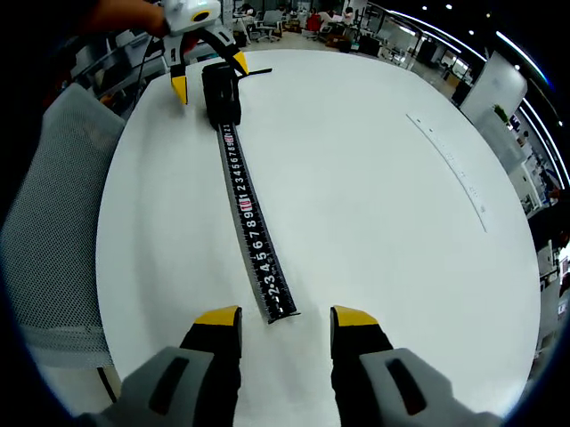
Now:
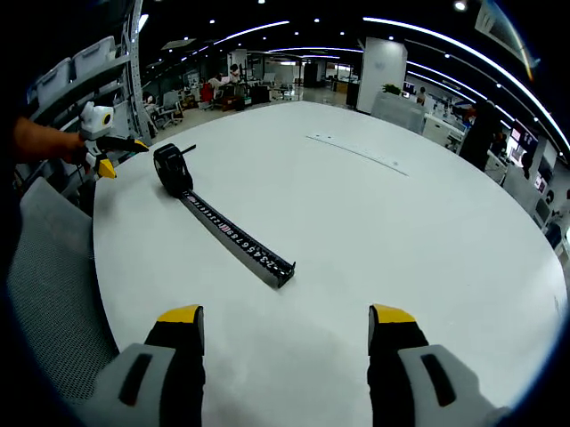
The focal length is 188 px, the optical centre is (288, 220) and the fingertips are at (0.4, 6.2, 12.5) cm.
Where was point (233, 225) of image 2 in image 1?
[257, 205]
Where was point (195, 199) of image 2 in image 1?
[233, 142]
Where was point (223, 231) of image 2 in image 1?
[240, 209]
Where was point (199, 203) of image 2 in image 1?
[235, 149]
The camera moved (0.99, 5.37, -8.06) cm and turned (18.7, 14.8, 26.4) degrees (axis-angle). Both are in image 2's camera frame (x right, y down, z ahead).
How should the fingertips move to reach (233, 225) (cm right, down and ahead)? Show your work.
Match in image 1: (257, 205)
Lens distortion: small
With the camera's turn undone = (257, 205) rotated by (-18.7, -14.8, -26.4) degrees = (214, 297)
Shift in y = 297 - 225 = 72 px
Pixels from centre = 297 - 220 = 77 px
Depth = (focal length * move down - pixels from centre * move ahead) / shift = (188 * 5.37 - 77 * (-8.06)) / 72 = (1009.56 - (-620.62)) / 72 = 1630.18 / 72 = 22.6 cm
Right of the camera: about -6.8 cm
Down from the camera: about 0.7 cm
Offset = (right, down, depth) - fingertips = (-6.8, 0.7, 22.6) - (0.4, 6.2, 12.5) = (-7.2, -5.5, 10.1) cm
Between the fingers? no
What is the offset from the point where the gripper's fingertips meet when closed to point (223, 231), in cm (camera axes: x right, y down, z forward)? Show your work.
Match in image 1: (240, 209)
Lens distortion: small
With the camera's turn undone = (240, 209) rotated by (-18.7, -14.8, -26.4) degrees = (196, 311)
Shift in y = 311 - 231 = 80 px
Pixels from centre = 311 - 220 = 91 px
Depth = (focal length * move down - pixels from centre * move ahead) / shift = (188 * 5.37 - 91 * (-8.06)) / 80 = (1009.56 - (-733.46)) / 80 = 1743.02 / 80 = 21.8 cm
Right of the camera: about -7.9 cm
Down from the camera: about 1.4 cm
Offset = (right, down, depth) - fingertips = (-7.9, 1.4, 21.8) - (0.4, 6.2, 12.5) = (-8.3, -4.8, 9.3) cm
Between the fingers? no
